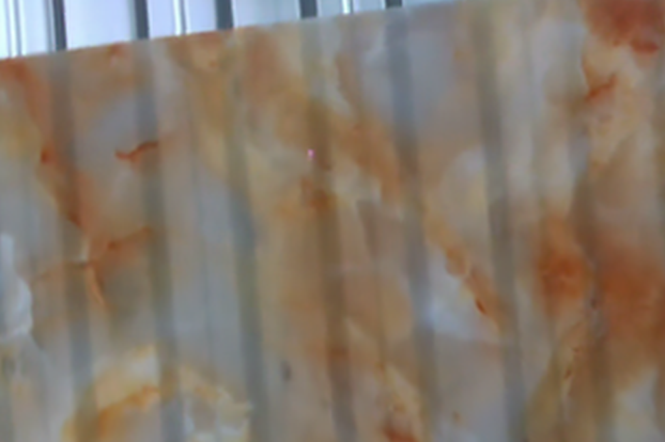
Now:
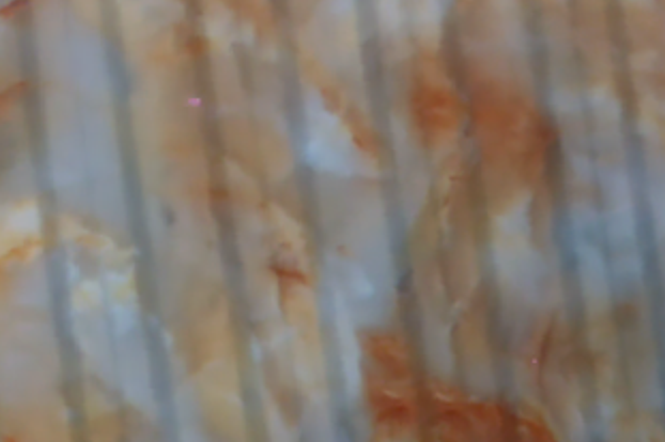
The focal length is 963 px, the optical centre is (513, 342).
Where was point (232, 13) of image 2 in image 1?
[359, 170]
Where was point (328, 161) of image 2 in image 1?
[448, 324]
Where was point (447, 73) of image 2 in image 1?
[577, 240]
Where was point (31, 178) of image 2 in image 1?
[152, 325]
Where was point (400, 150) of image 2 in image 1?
[523, 317]
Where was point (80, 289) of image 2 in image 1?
[194, 440]
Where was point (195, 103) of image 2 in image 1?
[318, 259]
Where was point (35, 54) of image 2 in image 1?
[164, 200]
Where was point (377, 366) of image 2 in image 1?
out of view
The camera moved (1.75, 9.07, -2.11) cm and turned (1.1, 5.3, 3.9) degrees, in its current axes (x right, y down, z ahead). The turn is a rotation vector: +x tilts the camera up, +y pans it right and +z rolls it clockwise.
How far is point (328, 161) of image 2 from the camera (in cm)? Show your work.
Match in image 1: (448, 324)
Lens distortion: small
Without the rotation = (448, 324) rotated by (-1.1, -5.3, -3.9) degrees = (357, 350)
Parallax in y = 350 - 161 = 189 px
Pixels from centre = 350 - 342 = 8 px
Depth = (focal length × move down - pixels from centre × move ahead) / parallax = (963 × 9.07 - 8 × (-2.11)) / 189 = (8734.41 - (-16.88)) / 189 = 8751.29 / 189 = 46.3 cm
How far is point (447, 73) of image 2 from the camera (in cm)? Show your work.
Match in image 1: (577, 240)
Lens distortion: small
Without the rotation = (577, 240) rotated by (-1.1, -5.3, -3.9) degrees = (481, 258)
Parallax in y = 258 - 73 = 185 px
Pixels from centre = 258 - 342 = -84 px
Depth = (focal length × move down - pixels from centre × move ahead) / parallax = (963 × 9.07 - (-84) × (-2.11)) / 185 = (8734.41 - 177.24) / 185 = 8557.17 / 185 = 46.3 cm
